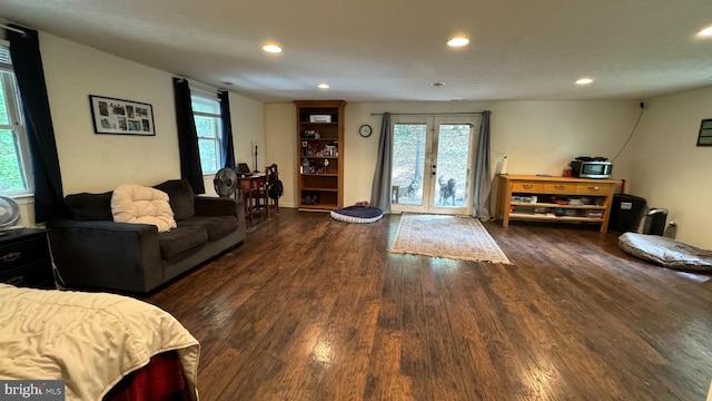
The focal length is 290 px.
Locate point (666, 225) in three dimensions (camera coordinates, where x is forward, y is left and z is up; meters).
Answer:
(4.20, -4.48, -0.36)

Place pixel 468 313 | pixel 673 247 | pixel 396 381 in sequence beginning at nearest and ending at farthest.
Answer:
pixel 396 381 → pixel 468 313 → pixel 673 247

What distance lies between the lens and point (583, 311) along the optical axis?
2.37 m

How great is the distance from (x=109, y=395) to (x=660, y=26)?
12.0 feet

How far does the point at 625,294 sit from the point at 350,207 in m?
4.08

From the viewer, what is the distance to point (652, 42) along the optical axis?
230cm

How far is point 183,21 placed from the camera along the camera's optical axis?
2.11 meters

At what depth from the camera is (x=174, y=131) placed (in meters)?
3.79

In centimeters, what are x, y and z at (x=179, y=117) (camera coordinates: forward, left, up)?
(382, 231, 109)

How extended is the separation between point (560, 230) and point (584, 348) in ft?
11.8

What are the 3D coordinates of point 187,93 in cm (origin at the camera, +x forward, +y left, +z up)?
(380, 220, 140)

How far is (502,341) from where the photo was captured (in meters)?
1.98

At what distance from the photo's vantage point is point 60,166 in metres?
2.56

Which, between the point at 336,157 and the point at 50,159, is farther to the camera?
the point at 336,157

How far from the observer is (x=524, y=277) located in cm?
298

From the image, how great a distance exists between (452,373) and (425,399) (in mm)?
269

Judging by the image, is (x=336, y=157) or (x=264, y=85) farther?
(x=336, y=157)

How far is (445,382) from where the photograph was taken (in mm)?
1613

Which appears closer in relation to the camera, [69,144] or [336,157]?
[69,144]

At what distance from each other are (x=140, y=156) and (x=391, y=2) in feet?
10.5

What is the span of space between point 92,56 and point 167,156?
1.24m

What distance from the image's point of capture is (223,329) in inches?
80.5

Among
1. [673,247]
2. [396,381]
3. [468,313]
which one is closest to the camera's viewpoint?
[396,381]
